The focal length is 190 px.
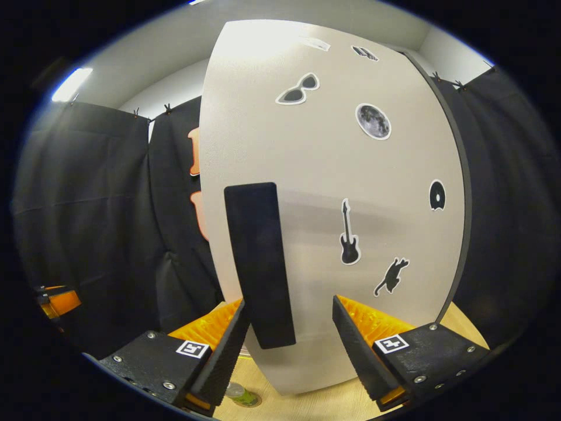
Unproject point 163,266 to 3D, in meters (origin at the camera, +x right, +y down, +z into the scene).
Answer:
(-0.391, 0.210, 0.512)

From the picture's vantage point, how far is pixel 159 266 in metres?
0.501

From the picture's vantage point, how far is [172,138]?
2.046 ft

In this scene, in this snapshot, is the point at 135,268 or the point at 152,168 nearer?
the point at 135,268

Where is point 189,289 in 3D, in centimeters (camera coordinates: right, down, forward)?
(-30.8, 29.9, 52.5)

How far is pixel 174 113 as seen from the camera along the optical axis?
25.05 inches

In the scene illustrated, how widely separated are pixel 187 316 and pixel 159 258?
0.779 ft

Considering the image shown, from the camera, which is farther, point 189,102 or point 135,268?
point 189,102

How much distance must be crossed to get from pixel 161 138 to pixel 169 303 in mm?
722

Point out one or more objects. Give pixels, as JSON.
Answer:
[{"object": "bottle", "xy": [243, 396]}, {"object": "door", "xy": [331, 192]}, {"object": "dark handle", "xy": [259, 263]}]

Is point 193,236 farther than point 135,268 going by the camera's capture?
Yes

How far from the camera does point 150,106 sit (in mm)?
678

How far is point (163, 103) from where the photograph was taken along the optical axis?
2.217ft

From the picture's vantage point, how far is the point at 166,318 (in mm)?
409

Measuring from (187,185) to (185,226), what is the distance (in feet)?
0.527

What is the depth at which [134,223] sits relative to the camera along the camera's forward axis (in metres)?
0.487

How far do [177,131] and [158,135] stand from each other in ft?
0.415

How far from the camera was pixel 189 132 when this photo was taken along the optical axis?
599 millimetres
